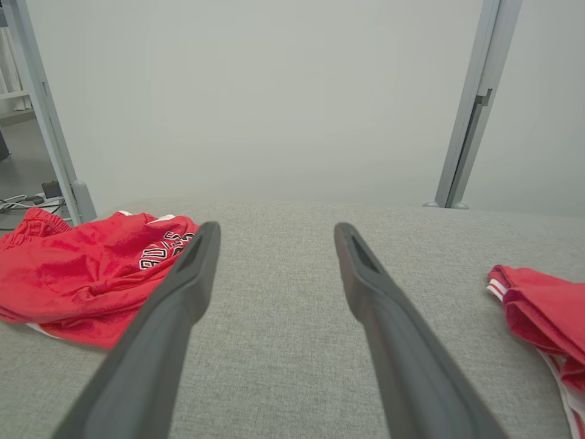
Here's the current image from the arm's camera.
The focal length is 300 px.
**Along the viewing direction, how far away is the spot at pixel (513, 60) (millimetres)?**
571 millimetres.

**Depth of the spot at pixel (529, 85) from the viewer (millimetres)?**
589 millimetres.

**How far away does the spot at pixel (177, 51) sit from the point where this was shot (millimetres)?**
633 millimetres.

**From the camera's viewpoint, is the spot at pixel (11, 117) closer in than the spot at pixel (5, 161)? (yes/no)**
No.

**camera distance: the spot at pixel (403, 348) less than the spot at pixel (545, 408)? (yes/no)**
Yes.

**Distance between the spot at pixel (5, 161) and the spot at pixel (513, 60) please
Measure in millimetres.**
2382 millimetres.

**Distance of the spot at pixel (403, 348) relative to the spot at pixel (177, 51) (millimetres)?**
747 millimetres.

